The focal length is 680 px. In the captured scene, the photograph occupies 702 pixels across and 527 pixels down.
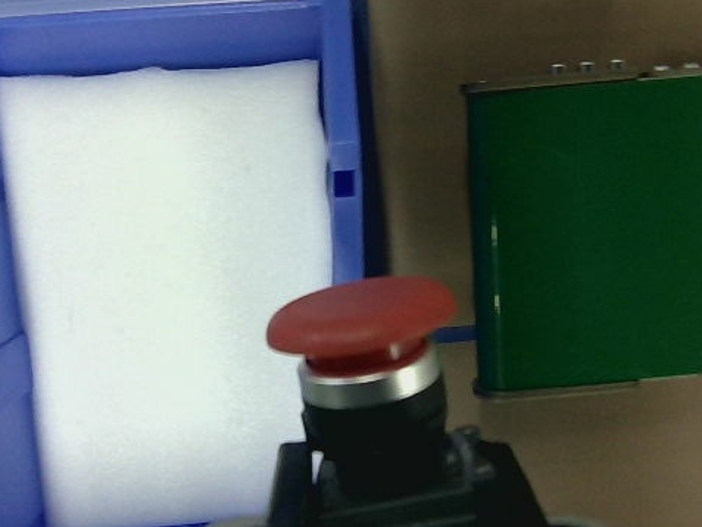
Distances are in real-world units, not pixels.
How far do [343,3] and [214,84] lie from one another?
0.297 ft

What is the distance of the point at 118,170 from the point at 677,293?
0.30m

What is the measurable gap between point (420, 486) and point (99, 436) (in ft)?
1.01

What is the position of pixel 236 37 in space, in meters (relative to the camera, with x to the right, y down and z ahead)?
(-0.057, -0.113, 0.336)

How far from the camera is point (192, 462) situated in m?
0.40

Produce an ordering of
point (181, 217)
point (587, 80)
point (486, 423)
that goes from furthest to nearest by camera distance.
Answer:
point (486, 423) > point (181, 217) > point (587, 80)

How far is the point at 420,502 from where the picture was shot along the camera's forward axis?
0.426 ft

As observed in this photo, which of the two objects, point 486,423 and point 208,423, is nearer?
point 208,423

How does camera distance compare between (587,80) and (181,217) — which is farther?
(181,217)

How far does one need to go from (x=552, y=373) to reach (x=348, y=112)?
0.584ft

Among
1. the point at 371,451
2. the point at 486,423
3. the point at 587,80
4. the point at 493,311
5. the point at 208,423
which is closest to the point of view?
the point at 371,451

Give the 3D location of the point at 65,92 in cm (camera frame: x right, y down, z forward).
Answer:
(-15.1, -9.1, 35.7)

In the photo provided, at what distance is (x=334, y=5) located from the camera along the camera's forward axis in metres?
0.30

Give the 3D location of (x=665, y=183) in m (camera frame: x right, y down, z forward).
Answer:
(0.155, -0.040, 0.335)

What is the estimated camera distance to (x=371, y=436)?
0.14 metres

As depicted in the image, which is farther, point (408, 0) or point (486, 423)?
point (486, 423)

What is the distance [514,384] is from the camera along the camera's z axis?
0.35 m

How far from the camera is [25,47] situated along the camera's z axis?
336mm

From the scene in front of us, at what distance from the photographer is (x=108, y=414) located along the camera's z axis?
0.39 m

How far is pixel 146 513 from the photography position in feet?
1.32

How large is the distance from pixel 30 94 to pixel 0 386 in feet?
0.50

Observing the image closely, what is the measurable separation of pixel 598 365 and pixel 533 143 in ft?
0.39

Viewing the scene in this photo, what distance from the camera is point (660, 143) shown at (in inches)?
13.03
